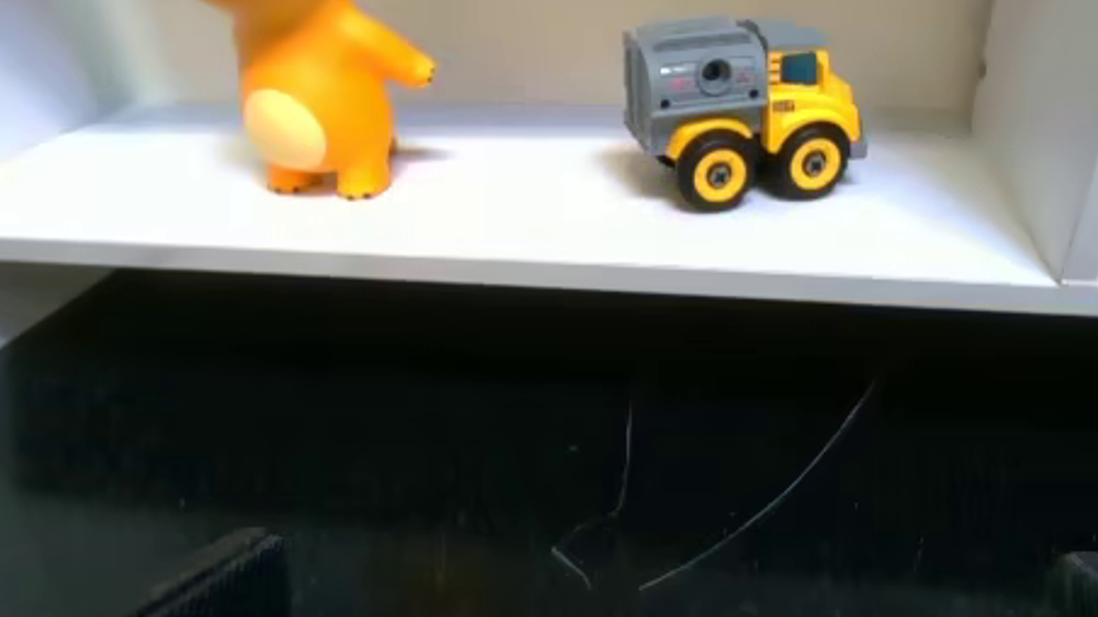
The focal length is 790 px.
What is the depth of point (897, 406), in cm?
36.4
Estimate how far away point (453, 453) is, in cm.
35.1
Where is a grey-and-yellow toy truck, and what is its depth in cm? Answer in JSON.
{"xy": [742, 103], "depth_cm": 31.6}
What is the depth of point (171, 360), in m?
0.42
